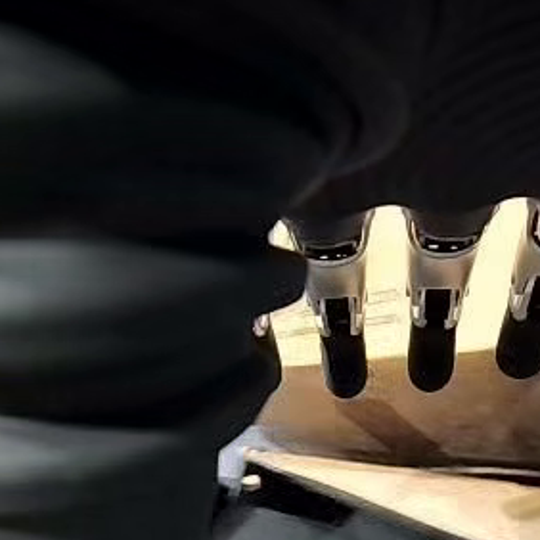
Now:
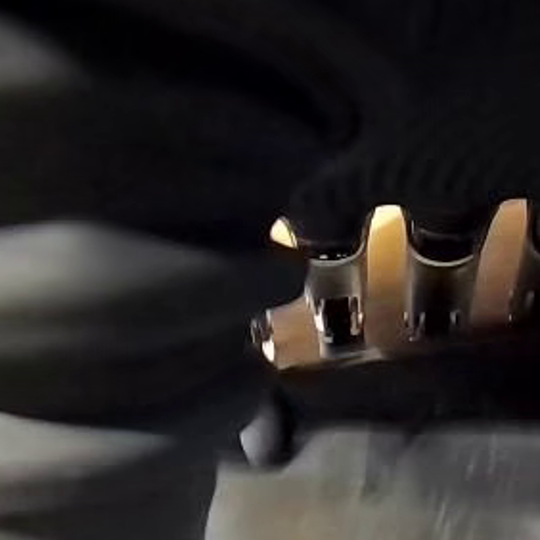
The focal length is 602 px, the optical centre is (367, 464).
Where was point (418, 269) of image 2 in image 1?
on the gripper
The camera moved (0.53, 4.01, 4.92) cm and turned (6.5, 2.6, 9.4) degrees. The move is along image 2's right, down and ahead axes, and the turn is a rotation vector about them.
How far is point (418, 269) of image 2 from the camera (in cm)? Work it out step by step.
Same point in image 1: it moves with the camera, so can't triangulate
Depth by eye ≈ 12.2 cm
